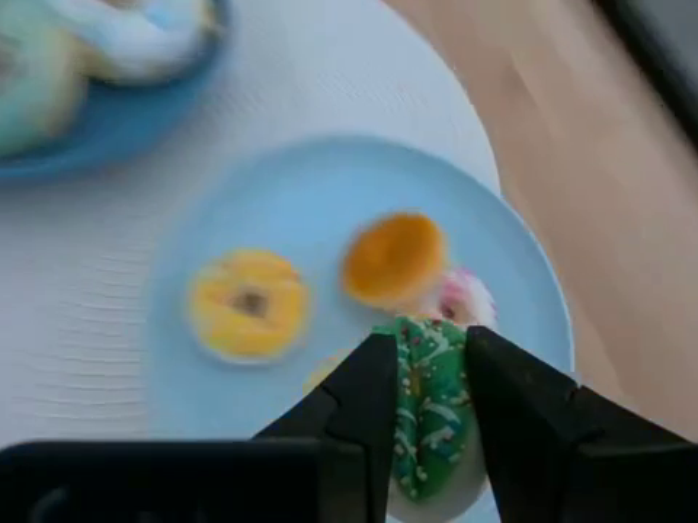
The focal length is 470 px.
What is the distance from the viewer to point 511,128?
30.6 cm

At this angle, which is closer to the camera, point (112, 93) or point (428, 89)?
point (112, 93)

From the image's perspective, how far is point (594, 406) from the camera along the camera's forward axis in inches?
2.56

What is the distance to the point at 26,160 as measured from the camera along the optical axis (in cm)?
20.3

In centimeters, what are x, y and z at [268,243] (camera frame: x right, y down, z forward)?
(-3.7, -0.9, 22.5)

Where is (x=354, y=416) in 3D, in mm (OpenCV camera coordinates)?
(1, 21, 65)

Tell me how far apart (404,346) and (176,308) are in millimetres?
134

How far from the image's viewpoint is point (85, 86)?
23.4cm

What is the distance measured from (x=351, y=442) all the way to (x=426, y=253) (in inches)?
6.07

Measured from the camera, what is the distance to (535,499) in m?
0.067

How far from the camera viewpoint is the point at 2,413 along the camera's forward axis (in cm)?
17.8

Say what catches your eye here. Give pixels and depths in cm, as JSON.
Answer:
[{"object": "tiny green donut", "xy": [423, 363], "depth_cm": 9.6}]

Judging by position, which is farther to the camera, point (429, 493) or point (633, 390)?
point (633, 390)

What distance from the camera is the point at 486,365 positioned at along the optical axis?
87mm

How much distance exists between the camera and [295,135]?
0.864 feet

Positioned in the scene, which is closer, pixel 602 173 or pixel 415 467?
pixel 415 467

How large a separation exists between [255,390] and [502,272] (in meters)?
0.137

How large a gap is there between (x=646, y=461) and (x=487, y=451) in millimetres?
49
